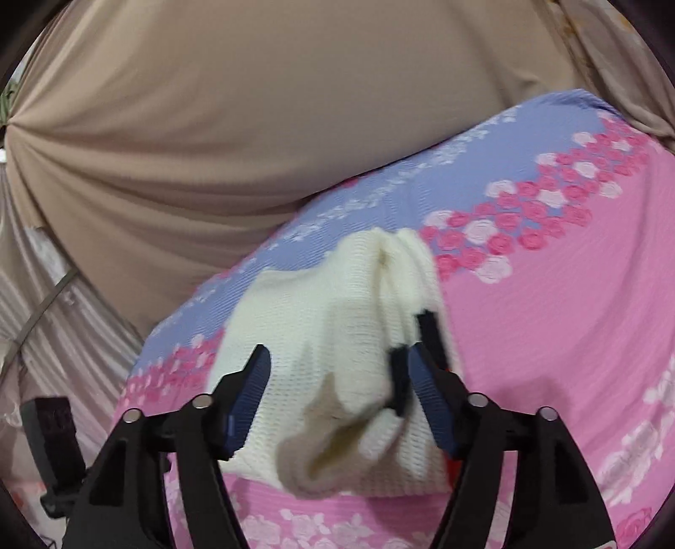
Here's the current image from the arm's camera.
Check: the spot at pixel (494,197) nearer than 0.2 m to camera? No
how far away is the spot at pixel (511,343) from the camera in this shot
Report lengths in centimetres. 16.5 cm
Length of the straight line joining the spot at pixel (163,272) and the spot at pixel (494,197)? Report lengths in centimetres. 79.3 cm
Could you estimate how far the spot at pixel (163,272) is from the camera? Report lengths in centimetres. 64.6 cm
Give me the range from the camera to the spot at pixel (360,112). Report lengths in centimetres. 37.6 cm
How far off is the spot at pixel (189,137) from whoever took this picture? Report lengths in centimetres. 38.3 cm
